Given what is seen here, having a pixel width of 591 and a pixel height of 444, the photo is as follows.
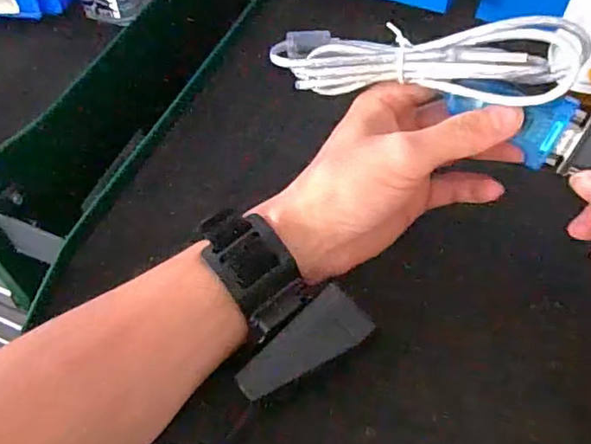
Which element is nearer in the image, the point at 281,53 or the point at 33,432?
the point at 33,432

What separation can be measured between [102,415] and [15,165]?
0.743ft

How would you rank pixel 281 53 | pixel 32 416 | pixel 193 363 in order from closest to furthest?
pixel 32 416 → pixel 193 363 → pixel 281 53

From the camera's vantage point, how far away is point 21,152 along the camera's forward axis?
39.5 cm

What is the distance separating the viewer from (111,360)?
247 millimetres

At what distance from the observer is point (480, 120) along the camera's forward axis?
10.83 inches

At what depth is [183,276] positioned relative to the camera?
0.263 metres

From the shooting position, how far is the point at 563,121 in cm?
27.5

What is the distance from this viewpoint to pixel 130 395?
0.252 metres

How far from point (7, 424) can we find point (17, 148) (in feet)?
0.751

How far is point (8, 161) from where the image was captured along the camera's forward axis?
0.388 m

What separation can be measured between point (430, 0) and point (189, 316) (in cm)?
32.8

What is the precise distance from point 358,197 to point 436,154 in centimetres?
4.3

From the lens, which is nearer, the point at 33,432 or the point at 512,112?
the point at 33,432

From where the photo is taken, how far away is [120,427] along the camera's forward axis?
0.833ft

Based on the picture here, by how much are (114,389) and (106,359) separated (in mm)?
15

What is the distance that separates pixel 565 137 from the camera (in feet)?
0.905

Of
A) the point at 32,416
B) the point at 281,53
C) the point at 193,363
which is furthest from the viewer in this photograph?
the point at 281,53

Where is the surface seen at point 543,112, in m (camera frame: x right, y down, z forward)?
(0.119, -0.053, 0.277)

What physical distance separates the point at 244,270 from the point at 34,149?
0.229 m

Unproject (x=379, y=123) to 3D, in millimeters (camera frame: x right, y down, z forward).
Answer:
(43, -51, 291)

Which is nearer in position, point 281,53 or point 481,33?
point 481,33

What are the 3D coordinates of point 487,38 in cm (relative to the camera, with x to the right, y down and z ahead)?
(9.2, -8.8, 27.6)
